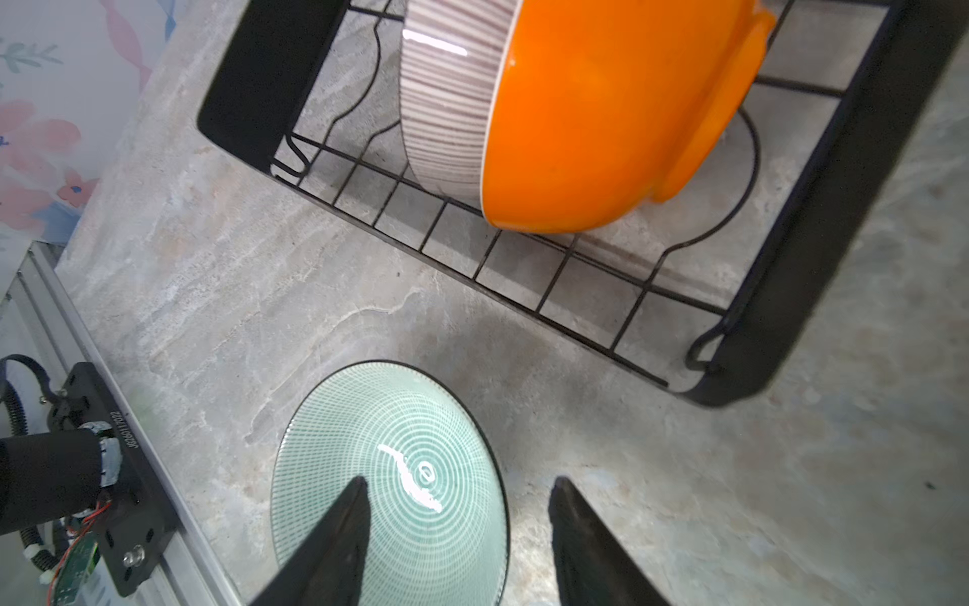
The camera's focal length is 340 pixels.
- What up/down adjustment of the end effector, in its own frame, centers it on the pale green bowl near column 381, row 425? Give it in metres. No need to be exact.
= 0.05 down
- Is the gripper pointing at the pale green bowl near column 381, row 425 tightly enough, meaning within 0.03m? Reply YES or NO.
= NO
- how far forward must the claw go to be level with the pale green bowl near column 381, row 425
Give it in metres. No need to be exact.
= 0.08
